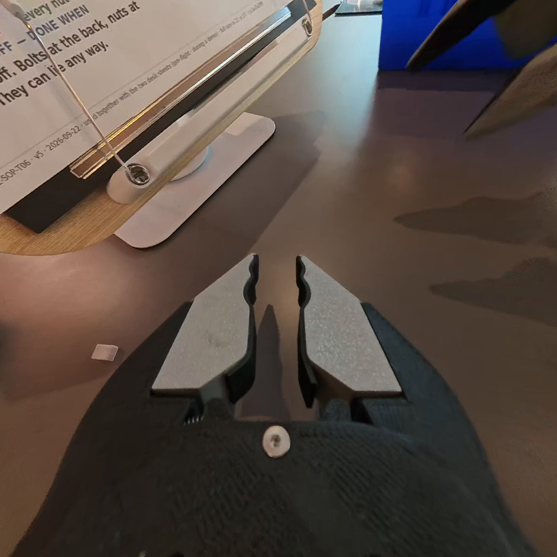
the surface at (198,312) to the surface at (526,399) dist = 7.1 in
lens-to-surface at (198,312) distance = 3.5 in
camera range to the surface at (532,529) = 4.2 in
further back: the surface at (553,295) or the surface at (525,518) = the surface at (553,295)
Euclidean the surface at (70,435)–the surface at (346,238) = 9.8 in
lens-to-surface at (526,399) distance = 5.1 in
